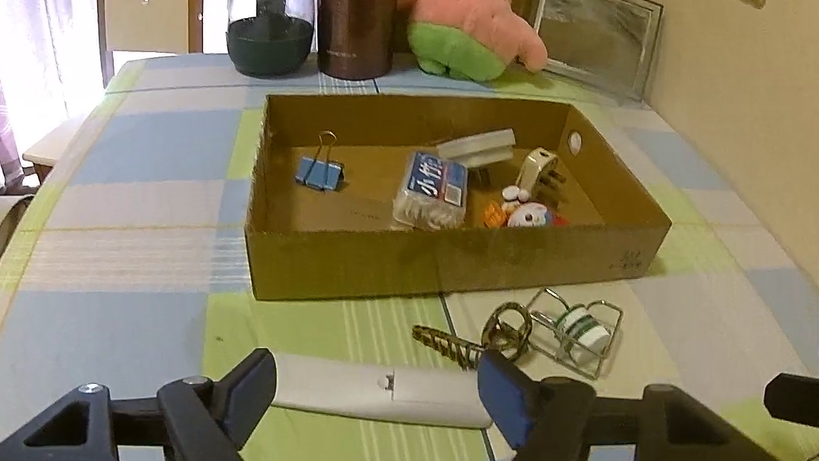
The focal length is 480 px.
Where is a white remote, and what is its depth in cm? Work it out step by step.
Location: (341, 386)
Opposite edges: (379, 421), (384, 365)
Size in pixels = √((384 − 379)² + (421 − 365)²) = 56 px
Physical size ≈ 3.6 cm
Depth = focal length × physical size / size in pixels = 480 × 3.6 / 56 = 30.9 cm
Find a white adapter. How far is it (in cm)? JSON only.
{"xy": [479, 146], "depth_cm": 43.5}
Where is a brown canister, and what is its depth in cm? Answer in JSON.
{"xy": [357, 7], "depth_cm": 58.8}
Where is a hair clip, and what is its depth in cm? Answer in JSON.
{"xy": [508, 332], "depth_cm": 32.2}
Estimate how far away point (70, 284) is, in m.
0.331
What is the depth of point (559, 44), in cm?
69.9
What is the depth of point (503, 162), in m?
0.513
